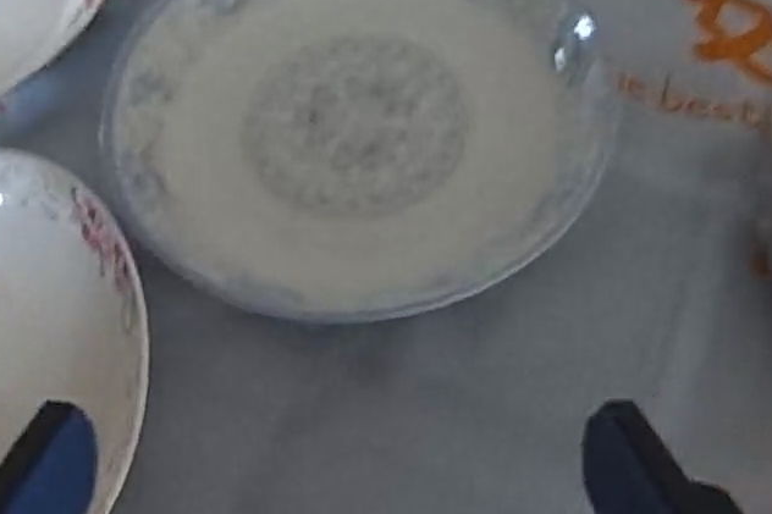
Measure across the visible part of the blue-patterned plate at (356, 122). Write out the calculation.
Physical size ≈ 17.2 cm
Edge pixels: (121, 199), (598, 40)
Size in the image = √((598 - 121)² + (199 - 40)²) = 503 px
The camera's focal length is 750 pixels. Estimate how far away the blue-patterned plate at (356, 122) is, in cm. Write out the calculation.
Depth = focal length · physical size / size in the image = 750 · 17.2 / 503 = 25.6 cm
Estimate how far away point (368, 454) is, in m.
0.214
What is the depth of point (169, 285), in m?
0.251
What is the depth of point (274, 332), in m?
0.238
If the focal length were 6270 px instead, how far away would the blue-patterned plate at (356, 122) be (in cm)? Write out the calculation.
Depth = focal length · physical size / size in the image = 6270 · 17.2 / 503 = 214.4 cm
